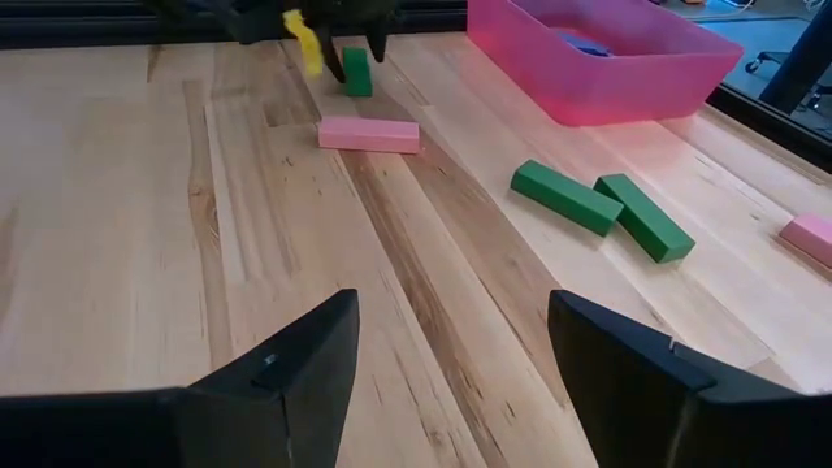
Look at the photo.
Prompt: what is distance of the pink block at pixel (345, 131) to the camera
Round it.
Response: 0.31 metres

Prompt: what is distance of the green block at pixel (593, 209) to the camera
Round it.
Response: 0.28 metres

Prompt: Looking at this frame, should the TCP go left to align with the green block at pixel (593, 209)?
Response: no

Prompt: To center the gripper on the pink block at pixel (345, 131), go left or right?
Response: left

